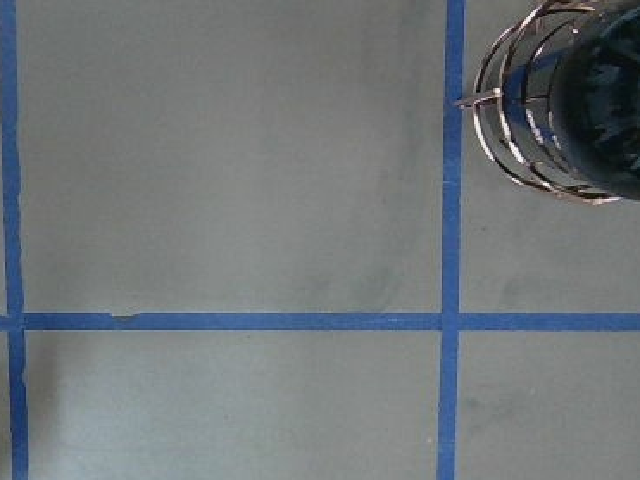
Question: the depth at the surface at <542, 315>?
Answer: 441 millimetres

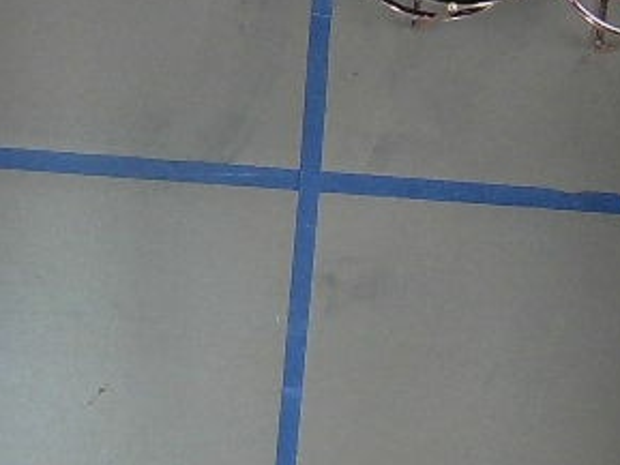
Question: the depth at the surface at <146, 305>?
Answer: 475 millimetres

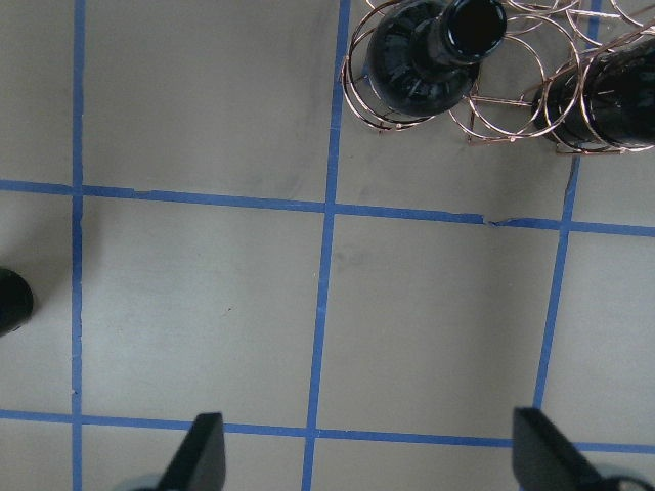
Question: the depth at the surface at <280, 90>?
Answer: 445 millimetres

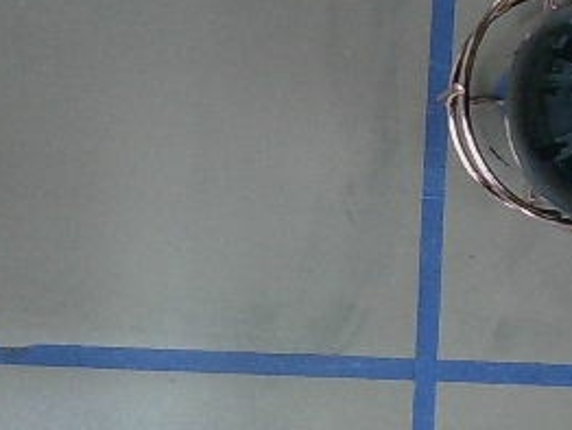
Question: the depth at the surface at <374, 352>?
Answer: 443 millimetres

